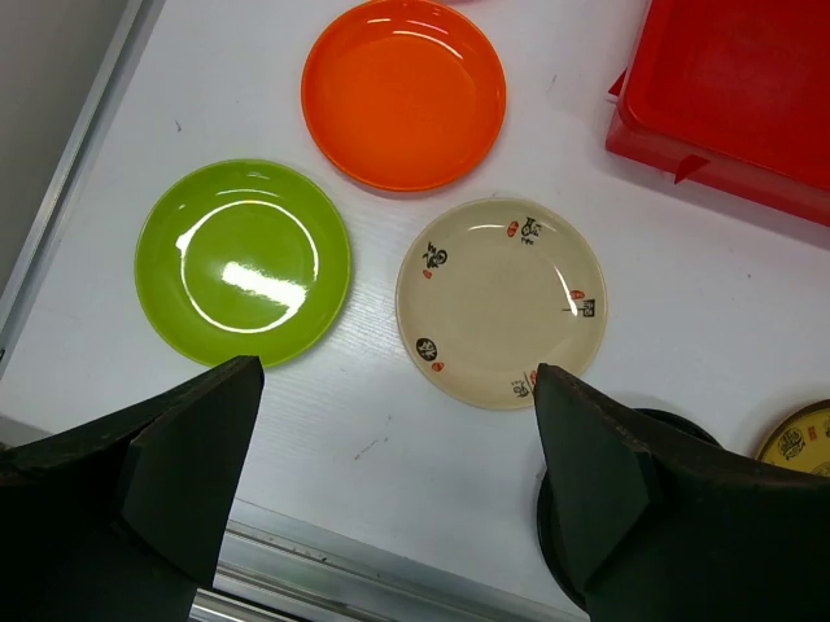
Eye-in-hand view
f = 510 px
Question: From the camera's view, does the cream plate at (501, 302) sit to the right or to the left of the red bin at (739, 91)?
Answer: left

Question: Hey, quick one: is the yellow patterned plate at (802, 441) or the green plate at (243, 262) farther from the gripper's fingertips?
Answer: the yellow patterned plate

Question: With respect to the red bin at (739, 91), is the orange plate at (403, 93) on the right or the left as seen in the photo?
Answer: left

Question: If you start at the orange plate at (403, 93) and move toward the yellow patterned plate at (802, 441) in the picture, do you go down or up?
Answer: down

Question: Looking from the yellow patterned plate at (802, 441) in the image, is the red bin at (739, 91) up or down?
Answer: up

Question: Image-space vertical direction needed to move the red bin at (739, 91) onto the cream plate at (501, 302): up or down?
Answer: down

